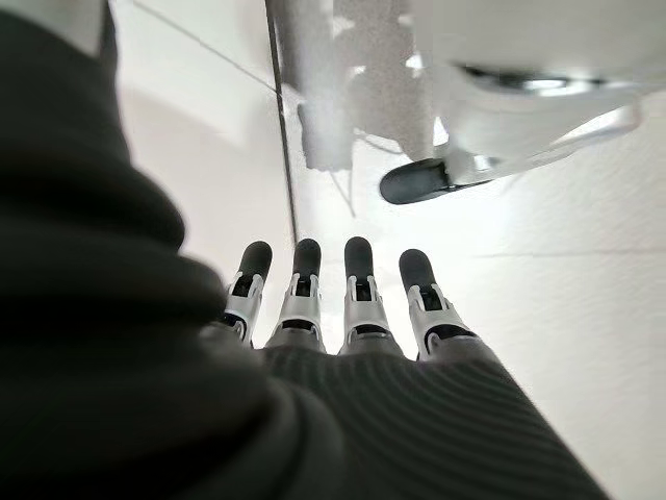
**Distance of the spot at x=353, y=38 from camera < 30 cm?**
No.

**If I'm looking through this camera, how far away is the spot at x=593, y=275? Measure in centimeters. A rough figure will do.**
48 cm.

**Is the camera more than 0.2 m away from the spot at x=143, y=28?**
Yes.

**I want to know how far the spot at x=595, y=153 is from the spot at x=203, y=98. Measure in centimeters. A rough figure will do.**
55 cm.

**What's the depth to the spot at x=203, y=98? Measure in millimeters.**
326 mm.

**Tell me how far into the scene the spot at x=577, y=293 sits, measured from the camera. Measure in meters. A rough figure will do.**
0.49 m.

